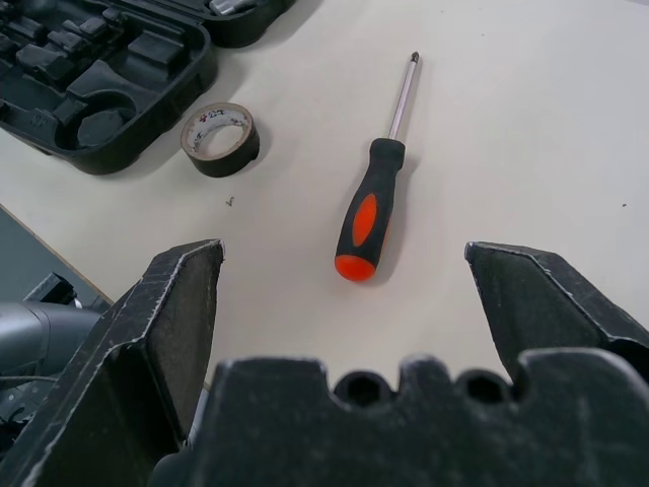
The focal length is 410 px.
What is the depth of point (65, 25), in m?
0.330
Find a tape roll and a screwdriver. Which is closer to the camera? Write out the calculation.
Tape roll: pixel (217, 116), depth ≈ 28.2 cm
Screwdriver: pixel (366, 223), depth ≈ 21.4 cm
Depths: 21.4 < 28.2
Closer to the camera: screwdriver
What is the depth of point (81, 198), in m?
0.273
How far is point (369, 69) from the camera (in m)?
0.290
